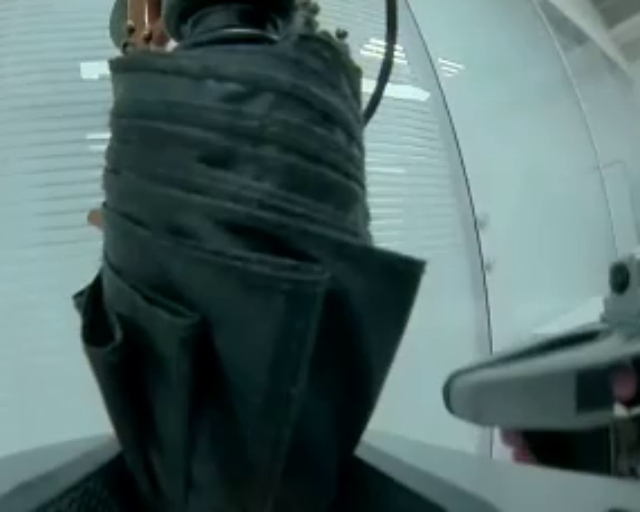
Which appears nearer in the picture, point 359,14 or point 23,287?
point 23,287

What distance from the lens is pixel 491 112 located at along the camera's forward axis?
87.5 centimetres

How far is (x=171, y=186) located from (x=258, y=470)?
0.210 ft

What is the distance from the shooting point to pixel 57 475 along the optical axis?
0.053 meters

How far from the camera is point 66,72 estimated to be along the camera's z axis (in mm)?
392

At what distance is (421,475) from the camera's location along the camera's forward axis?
76 millimetres

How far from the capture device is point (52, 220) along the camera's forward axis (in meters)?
0.366

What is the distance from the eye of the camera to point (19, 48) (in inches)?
13.87

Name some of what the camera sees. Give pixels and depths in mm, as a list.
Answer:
- folded dark umbrella (236, 340): 61 mm

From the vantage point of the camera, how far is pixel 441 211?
28.26 inches

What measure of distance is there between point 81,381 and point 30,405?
8.3 centimetres

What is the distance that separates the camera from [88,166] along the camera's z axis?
0.400m

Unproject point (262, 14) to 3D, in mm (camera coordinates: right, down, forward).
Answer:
(-12, -64, 78)

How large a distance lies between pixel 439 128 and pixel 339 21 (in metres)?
0.324

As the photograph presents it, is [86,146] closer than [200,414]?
No

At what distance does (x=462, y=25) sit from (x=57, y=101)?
107.9cm

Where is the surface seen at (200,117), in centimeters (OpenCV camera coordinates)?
(-2.3, -2.8, 6.1)

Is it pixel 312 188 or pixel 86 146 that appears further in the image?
pixel 86 146
